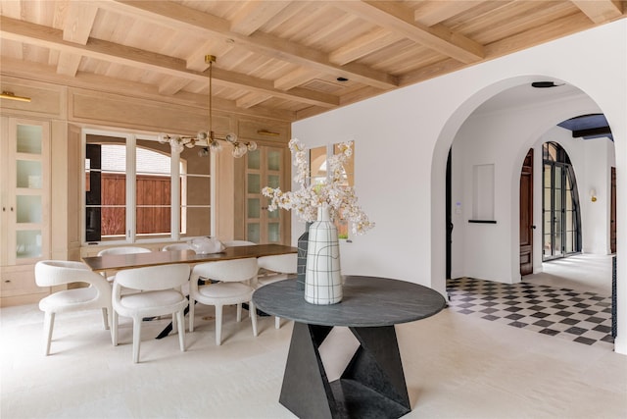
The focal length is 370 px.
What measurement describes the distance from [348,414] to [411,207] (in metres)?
2.81

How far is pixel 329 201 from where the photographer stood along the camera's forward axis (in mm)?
2133

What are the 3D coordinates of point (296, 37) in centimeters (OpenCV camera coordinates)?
(-17, -170, 362)

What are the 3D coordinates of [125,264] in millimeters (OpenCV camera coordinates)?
(-1610, 471, 3139)

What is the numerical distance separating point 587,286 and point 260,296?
5.70 meters

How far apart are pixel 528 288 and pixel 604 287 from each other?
118 cm

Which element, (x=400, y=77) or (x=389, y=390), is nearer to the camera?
(x=389, y=390)

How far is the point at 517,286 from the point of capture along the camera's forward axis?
221 inches

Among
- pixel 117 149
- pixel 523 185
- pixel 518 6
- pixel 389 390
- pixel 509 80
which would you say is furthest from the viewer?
pixel 523 185

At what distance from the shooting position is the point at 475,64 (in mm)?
3865

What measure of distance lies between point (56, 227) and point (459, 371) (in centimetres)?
484

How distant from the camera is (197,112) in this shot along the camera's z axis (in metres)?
5.66

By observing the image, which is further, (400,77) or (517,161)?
(517,161)

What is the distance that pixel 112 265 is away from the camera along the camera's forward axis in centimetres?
313

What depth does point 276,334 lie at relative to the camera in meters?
3.53

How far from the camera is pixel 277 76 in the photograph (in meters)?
4.74

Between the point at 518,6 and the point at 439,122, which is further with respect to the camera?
the point at 439,122

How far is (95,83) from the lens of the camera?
474 centimetres

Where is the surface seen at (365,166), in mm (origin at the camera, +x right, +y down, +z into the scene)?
(731, -601, 5098)

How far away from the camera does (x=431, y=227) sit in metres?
4.24

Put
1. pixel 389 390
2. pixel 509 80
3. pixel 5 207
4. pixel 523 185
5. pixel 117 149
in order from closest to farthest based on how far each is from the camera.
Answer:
pixel 389 390 < pixel 509 80 < pixel 5 207 < pixel 117 149 < pixel 523 185

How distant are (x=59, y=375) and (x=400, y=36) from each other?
3966 mm

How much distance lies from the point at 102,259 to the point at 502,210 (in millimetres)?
5533
